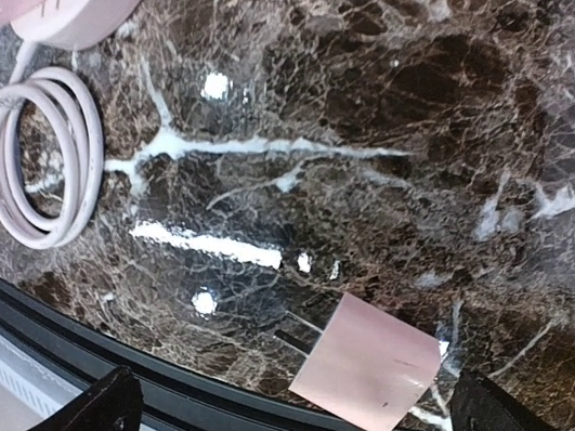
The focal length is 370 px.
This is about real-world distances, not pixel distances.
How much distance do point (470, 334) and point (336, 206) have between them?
0.074 metres

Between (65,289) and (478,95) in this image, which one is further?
(65,289)

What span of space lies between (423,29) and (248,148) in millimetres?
81

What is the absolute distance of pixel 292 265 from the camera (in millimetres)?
147

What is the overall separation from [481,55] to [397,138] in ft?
0.145

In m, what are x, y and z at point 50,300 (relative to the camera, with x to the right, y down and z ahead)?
(-0.156, 0.057, 0.207)

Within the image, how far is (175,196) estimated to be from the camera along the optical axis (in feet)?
0.523

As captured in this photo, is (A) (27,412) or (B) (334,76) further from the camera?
(A) (27,412)

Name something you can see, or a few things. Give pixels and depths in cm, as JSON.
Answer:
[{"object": "pink plug", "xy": [366, 366], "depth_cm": 11.6}]

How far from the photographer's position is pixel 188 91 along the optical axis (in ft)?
0.490

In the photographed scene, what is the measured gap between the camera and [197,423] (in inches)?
7.13

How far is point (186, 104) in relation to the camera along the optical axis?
151mm

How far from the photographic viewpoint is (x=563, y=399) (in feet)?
0.389

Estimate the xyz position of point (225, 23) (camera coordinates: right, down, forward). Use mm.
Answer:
(-26, -80, 139)

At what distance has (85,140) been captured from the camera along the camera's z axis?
0.556 feet

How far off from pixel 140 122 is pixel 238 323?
0.102m

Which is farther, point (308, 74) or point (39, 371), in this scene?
point (39, 371)

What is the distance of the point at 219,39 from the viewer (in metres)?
0.141
